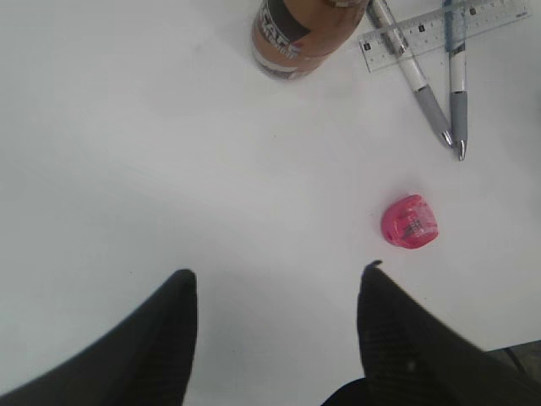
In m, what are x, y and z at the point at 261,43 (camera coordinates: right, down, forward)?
(-0.006, -0.097, 0.279)

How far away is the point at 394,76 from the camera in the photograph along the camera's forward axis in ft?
1.111

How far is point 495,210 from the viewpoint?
360 millimetres

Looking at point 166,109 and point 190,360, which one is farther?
point 166,109

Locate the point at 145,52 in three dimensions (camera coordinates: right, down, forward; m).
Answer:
(-0.089, -0.096, 0.296)

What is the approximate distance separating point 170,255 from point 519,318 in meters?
0.303

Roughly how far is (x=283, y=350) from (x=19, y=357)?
18.2cm

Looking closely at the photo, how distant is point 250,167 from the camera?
31.3cm

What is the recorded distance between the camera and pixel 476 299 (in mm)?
356

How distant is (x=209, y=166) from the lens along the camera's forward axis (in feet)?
1.005

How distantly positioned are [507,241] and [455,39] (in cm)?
17.7

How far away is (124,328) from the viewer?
86 mm

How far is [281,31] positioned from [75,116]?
0.496 ft

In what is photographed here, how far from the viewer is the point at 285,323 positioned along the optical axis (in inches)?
12.56

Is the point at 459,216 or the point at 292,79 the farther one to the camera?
the point at 459,216

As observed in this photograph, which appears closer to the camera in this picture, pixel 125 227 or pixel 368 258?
pixel 125 227

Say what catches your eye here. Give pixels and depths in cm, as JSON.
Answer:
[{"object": "sharpener", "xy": [410, 222], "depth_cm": 32.4}]

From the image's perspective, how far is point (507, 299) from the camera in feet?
1.192
